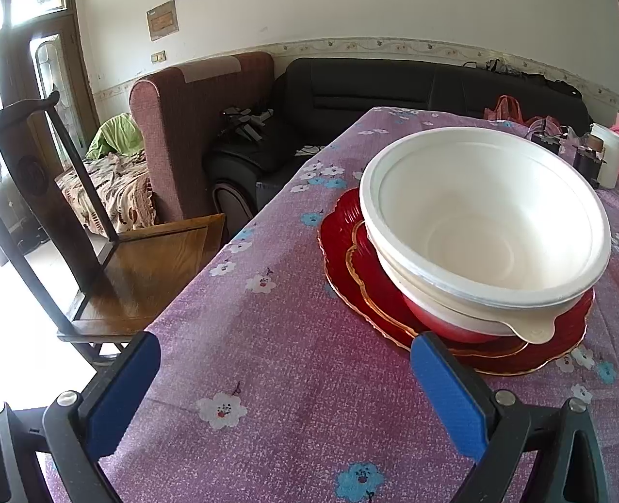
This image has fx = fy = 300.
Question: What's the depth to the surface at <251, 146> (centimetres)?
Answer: about 124 cm

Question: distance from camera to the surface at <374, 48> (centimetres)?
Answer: about 143 cm

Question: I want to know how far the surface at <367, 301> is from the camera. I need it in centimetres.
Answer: about 16 cm

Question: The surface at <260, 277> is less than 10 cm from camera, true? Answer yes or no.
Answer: no

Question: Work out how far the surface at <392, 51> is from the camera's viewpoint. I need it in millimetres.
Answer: about 1404 mm

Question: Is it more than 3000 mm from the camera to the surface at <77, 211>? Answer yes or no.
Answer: no

